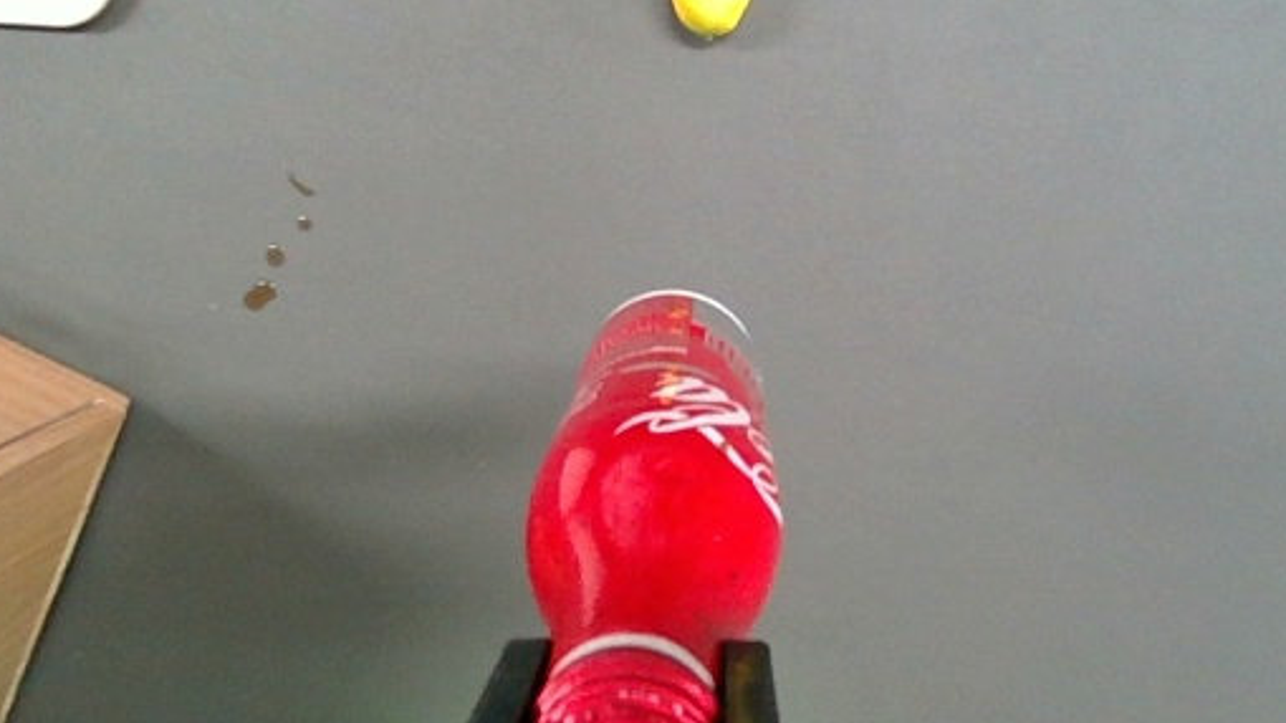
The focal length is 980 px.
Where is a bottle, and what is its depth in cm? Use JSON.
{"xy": [653, 519], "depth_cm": 16.7}
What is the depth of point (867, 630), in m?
0.651
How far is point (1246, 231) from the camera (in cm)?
57.6
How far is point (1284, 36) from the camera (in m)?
0.545
